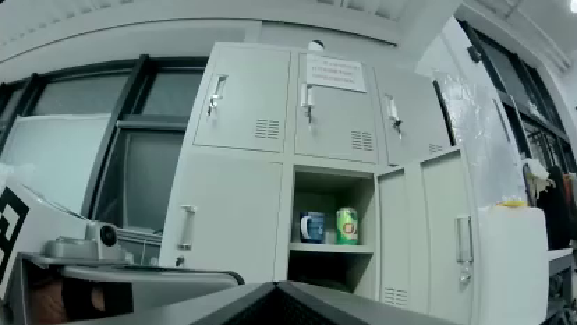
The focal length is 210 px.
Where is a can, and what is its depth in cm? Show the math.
Location: (347, 218)
Opposite edges: (347, 208), (347, 244)
Apparent size = 244 - 208 = 36 px
Actual size ≈ 10.8 cm
Depth = focal length · actual size / apparent size = 210 · 10.8 / 36 = 63.0 cm
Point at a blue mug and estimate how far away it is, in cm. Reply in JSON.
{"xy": [310, 221], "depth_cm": 58.8}
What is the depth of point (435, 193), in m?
0.417
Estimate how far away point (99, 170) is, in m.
1.183
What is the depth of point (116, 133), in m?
1.317
